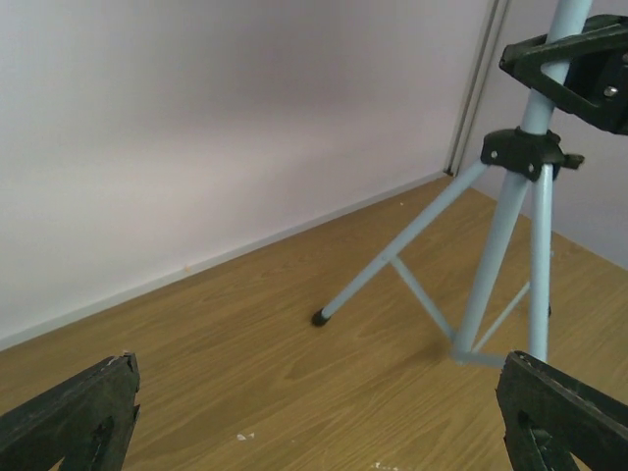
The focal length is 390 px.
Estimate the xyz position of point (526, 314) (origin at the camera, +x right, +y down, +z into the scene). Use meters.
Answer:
(0.304, 0.107, 0.544)

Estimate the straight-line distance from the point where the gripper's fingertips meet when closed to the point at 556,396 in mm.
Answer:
51

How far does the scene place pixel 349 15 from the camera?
54.1 centimetres

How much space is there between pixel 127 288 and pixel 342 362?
332 mm

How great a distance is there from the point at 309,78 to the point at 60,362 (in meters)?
0.494

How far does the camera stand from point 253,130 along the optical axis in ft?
1.802

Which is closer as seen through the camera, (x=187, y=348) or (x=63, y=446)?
(x=63, y=446)

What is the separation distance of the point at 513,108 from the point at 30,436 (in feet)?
2.834

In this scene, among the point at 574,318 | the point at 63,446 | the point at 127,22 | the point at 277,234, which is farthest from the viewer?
the point at 277,234

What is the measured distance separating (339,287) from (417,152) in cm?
39.3

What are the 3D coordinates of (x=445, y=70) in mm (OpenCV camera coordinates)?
(253, -322, 726)

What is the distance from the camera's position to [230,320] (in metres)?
0.515

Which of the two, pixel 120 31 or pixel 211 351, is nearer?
pixel 120 31

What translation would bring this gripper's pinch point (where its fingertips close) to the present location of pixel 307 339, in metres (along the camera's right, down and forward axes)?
(-0.007, 0.094, 0.402)

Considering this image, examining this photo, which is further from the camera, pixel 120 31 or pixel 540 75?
pixel 120 31

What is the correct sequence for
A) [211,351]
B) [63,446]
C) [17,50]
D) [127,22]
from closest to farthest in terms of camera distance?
[63,446]
[17,50]
[127,22]
[211,351]

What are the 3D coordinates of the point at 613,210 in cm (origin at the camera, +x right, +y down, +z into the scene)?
(52.0, -5.0, 65.8)

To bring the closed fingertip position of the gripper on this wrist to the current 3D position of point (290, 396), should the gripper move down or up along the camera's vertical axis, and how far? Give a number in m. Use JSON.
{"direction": "down", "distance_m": 0.144}

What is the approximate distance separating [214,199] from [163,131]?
5.05 inches

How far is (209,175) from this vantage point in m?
0.546

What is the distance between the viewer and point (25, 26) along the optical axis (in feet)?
1.144

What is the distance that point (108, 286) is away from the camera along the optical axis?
54.3cm

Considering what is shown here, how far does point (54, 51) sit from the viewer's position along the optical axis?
0.369m

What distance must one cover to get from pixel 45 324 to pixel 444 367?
0.516 meters

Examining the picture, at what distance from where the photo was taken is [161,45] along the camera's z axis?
42.2cm

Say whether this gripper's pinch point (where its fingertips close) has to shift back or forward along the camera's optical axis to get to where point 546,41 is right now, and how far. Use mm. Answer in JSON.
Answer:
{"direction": "forward", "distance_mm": 167}

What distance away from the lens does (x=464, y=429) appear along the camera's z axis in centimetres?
41.1
